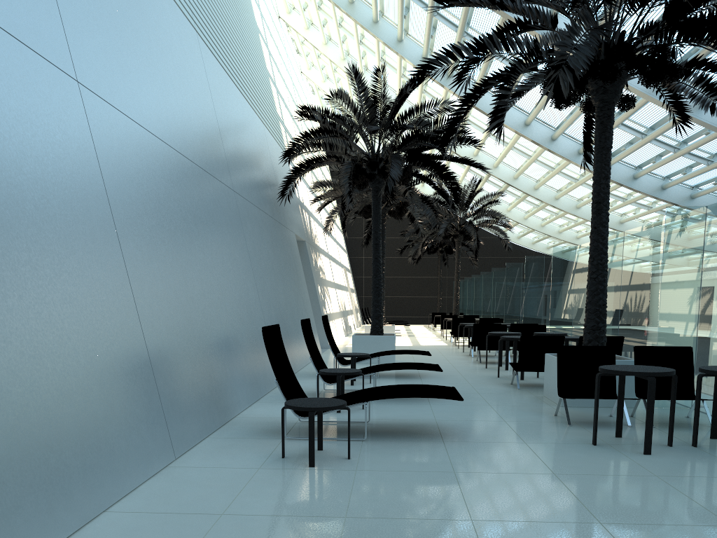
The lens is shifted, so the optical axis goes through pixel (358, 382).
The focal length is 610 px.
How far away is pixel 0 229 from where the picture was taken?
3.61m

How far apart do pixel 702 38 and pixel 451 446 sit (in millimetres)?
5724

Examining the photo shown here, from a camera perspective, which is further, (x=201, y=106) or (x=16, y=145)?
(x=201, y=106)

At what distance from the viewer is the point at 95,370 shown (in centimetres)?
437

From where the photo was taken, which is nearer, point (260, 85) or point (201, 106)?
point (201, 106)

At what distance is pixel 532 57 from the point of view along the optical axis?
7709 millimetres

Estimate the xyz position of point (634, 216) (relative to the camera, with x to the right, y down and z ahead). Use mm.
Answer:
(10765, -6487, 23790)

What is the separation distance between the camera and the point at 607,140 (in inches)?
327

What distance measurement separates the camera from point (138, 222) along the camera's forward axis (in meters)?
5.74

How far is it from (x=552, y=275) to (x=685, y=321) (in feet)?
18.9

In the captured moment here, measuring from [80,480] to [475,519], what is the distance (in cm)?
255

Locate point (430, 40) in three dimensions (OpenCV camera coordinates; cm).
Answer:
(211, -1004, 1795)

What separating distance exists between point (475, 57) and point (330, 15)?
51.3ft

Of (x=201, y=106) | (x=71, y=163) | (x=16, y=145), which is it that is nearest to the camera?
(x=16, y=145)

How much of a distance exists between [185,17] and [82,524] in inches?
330

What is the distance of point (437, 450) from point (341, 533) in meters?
2.30

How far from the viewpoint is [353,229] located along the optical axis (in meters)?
38.4

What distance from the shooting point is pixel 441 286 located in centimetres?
3549

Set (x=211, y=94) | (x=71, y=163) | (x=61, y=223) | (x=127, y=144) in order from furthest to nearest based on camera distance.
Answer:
(x=211, y=94)
(x=127, y=144)
(x=71, y=163)
(x=61, y=223)

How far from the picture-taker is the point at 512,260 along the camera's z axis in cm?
3810

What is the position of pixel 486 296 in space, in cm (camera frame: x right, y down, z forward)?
(523, -350, 2486)

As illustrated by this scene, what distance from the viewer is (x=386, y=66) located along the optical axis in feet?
73.2

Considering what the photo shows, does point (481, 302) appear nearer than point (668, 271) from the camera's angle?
No
